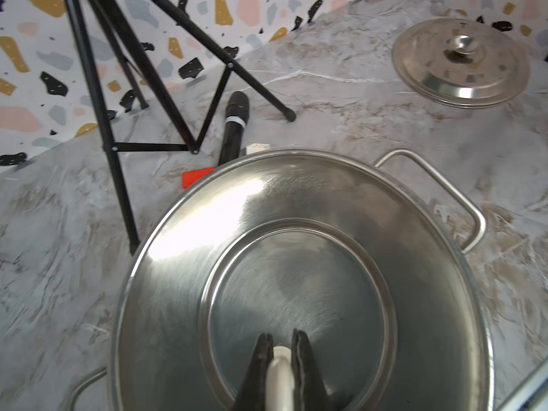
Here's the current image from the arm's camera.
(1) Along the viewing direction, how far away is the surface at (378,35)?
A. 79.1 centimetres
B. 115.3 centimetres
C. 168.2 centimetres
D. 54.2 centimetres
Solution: D
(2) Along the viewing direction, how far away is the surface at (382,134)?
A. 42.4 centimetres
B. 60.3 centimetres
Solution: A
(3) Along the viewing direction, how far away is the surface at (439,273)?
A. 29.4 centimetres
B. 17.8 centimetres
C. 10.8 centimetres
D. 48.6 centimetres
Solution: B
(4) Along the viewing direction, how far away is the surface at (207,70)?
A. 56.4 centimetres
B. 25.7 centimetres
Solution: A
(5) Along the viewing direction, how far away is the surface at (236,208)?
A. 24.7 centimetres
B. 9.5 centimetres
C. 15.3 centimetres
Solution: A
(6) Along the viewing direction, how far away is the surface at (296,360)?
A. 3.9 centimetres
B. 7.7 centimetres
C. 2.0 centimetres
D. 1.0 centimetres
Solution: B
